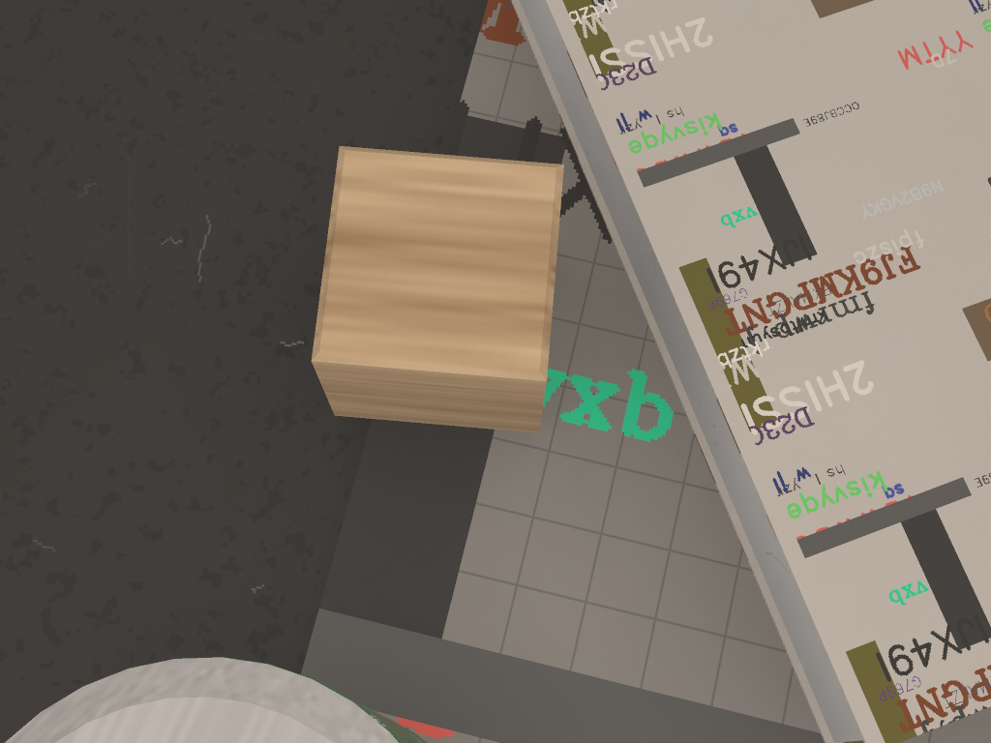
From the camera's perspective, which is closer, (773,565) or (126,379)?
(773,565)

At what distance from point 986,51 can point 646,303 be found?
0.268 ft

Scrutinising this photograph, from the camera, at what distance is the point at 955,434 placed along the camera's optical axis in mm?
247

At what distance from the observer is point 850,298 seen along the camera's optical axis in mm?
255

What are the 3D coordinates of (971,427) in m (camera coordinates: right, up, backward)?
(0.085, -0.010, -0.248)

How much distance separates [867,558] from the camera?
0.241m

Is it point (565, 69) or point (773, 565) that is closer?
point (773, 565)

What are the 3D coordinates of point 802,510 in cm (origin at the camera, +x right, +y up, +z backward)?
(5.4, -2.4, -24.3)

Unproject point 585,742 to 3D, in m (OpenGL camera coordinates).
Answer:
(0.017, -0.070, -0.260)

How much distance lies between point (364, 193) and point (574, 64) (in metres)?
0.052

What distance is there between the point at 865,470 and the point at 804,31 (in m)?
0.088

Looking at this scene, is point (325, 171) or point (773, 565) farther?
point (325, 171)

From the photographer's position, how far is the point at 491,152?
0.293m

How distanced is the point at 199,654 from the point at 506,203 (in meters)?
0.104

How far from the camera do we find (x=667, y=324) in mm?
273

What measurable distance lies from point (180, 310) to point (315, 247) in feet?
0.100

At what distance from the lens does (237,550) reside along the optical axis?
271mm

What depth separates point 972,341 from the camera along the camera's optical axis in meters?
0.252

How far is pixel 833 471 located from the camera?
0.245 metres

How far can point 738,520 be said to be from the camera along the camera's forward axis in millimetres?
271

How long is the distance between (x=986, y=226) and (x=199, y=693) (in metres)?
0.184
